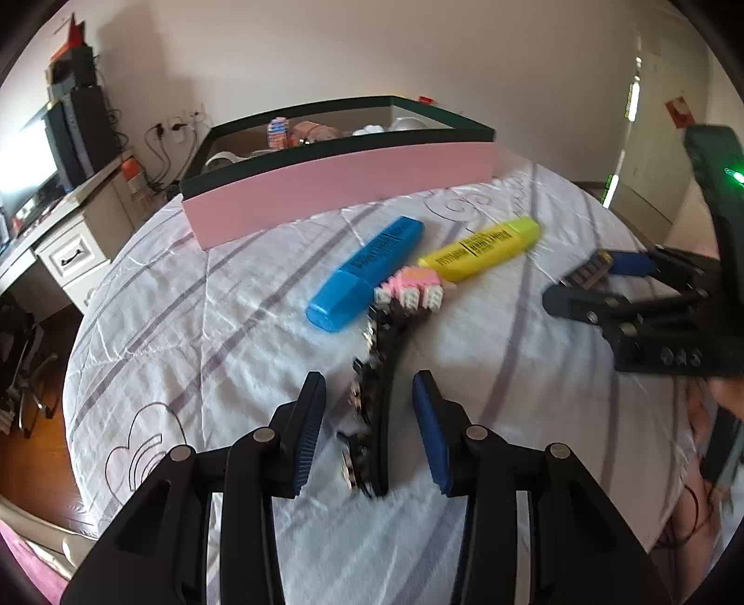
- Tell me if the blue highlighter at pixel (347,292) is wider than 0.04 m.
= nope
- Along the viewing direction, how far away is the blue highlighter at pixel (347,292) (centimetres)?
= 13.8
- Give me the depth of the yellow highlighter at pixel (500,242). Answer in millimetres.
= 163
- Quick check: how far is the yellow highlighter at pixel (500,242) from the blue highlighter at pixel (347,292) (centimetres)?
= 10.3
